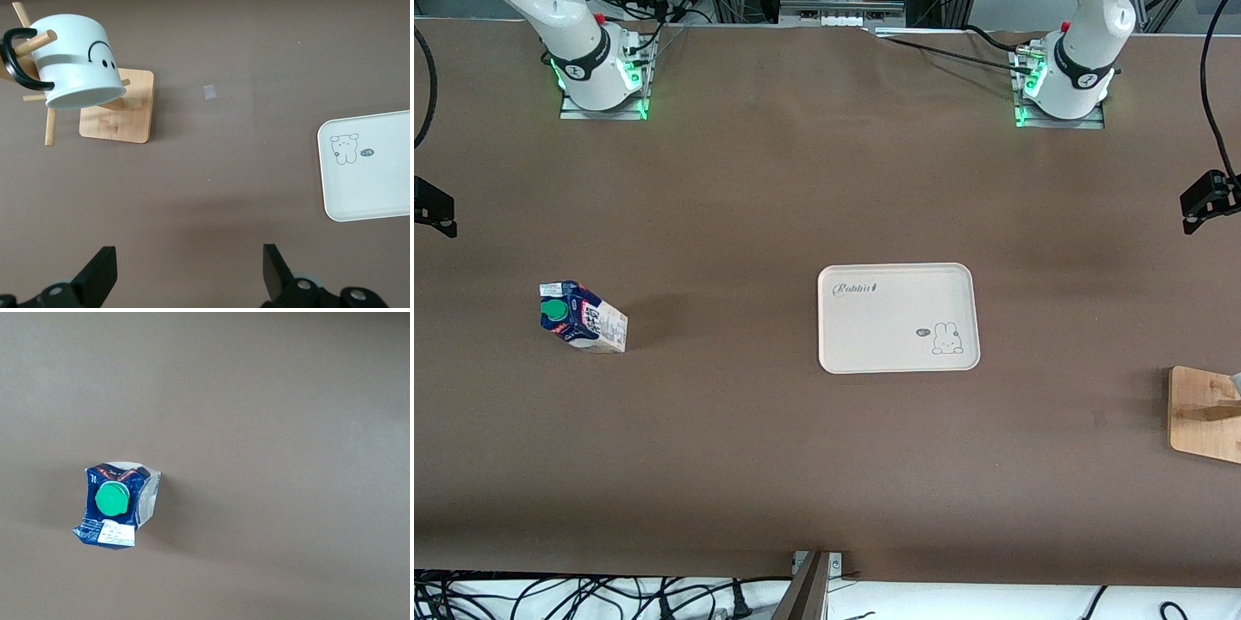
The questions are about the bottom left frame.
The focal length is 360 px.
<question>What would you say the width of the green cap at (113, 499) is? Report lengths in cm.</question>
<answer>4</answer>
